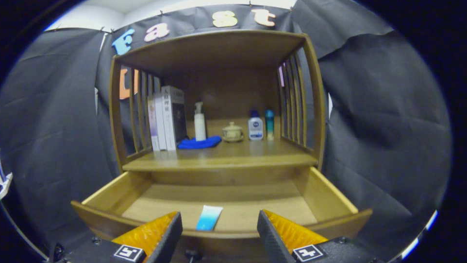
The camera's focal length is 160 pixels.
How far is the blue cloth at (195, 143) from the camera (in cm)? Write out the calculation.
Actual span ≈ 16.4 cm
Edge pixels: (178, 145), (220, 141)
Apparent span = √((220 - 178)² + (145 - 141)²) = 42 px
Depth = focal length · actual span / apparent span = 160 · 16.4 / 42 = 62.5 cm
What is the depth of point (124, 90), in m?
0.887
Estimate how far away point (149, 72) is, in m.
0.492
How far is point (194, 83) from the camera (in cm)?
62.1
